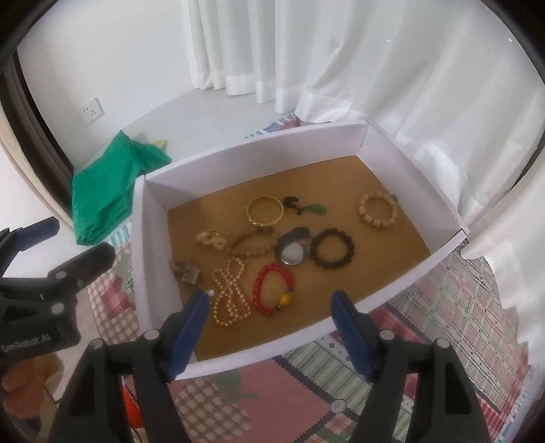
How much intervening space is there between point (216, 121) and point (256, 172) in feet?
1.024

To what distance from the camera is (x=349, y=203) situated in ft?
1.199

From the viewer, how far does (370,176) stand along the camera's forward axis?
40.1cm

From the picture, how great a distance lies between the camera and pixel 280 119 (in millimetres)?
533

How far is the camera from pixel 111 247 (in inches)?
4.09

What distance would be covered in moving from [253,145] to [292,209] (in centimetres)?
13.0

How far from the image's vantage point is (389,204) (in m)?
0.362

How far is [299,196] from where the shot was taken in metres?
0.375

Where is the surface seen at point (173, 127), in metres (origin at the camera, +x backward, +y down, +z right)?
(-0.562, -0.349, -0.308)

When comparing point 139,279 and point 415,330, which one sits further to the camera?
point 415,330

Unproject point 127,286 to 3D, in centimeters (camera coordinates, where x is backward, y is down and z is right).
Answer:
(-30.1, 9.1, -25.1)

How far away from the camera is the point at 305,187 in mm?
386

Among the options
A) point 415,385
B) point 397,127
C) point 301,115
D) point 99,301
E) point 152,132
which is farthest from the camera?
point 152,132

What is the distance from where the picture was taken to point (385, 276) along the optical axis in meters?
0.294

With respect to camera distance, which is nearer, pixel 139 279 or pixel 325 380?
pixel 139 279

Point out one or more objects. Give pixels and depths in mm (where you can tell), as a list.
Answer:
- cream bead bracelet (378, 209)
- watch (292, 250)
- gold bangle (265, 210)
- white cardboard box (143, 258): 220 mm
- pearl strand (230, 295)
- dark bead bracelet (333, 247)

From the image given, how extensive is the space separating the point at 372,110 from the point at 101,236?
0.671 m

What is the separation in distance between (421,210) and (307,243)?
0.745ft
